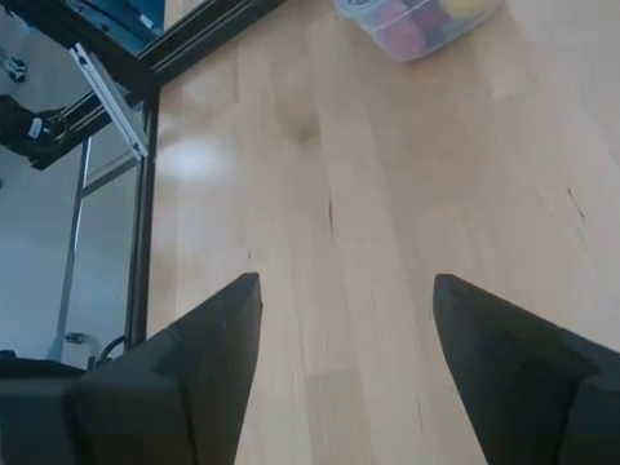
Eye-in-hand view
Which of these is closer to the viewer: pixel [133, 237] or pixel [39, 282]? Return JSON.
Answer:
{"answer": "pixel [133, 237]"}
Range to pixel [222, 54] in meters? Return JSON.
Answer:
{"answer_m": 0.523}
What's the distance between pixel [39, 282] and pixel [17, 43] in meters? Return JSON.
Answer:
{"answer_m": 2.178}
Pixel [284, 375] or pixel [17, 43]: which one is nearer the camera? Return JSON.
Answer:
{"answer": "pixel [284, 375]"}
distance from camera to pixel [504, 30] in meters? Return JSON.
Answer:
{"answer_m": 0.317}
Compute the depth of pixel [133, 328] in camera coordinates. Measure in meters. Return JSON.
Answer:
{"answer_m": 0.446}
